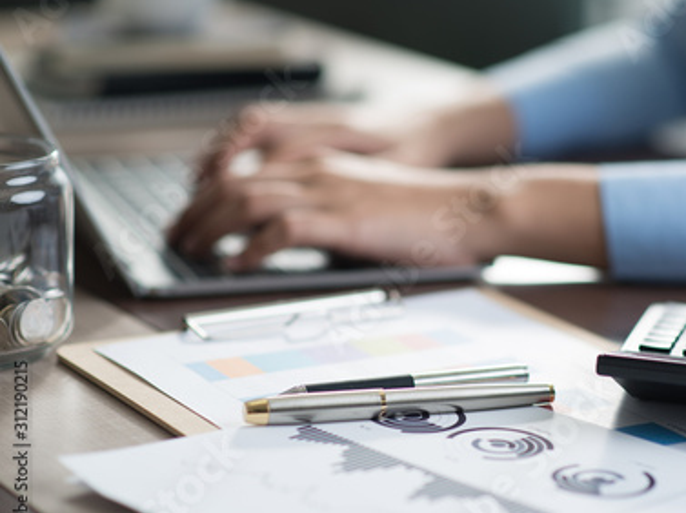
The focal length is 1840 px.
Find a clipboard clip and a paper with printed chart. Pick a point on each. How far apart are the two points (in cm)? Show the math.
Clipboard clip: pixel (297, 317), depth: about 90.0 cm
Paper with printed chart: pixel (470, 344), depth: about 86.6 cm
Offset in the image plane: about 8.5 cm
Depth offset = 90.0 - 86.6 = 3.4 cm
Total distance = sqrt(offset in the image plane^2 + depth offset^2) = sqrt(8.5^2 + 3.4^2) = 9.2 cm
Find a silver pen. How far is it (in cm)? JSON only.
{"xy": [393, 402], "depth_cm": 76.9}
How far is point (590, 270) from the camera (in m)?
1.017
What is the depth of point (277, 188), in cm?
99.4
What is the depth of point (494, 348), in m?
0.863
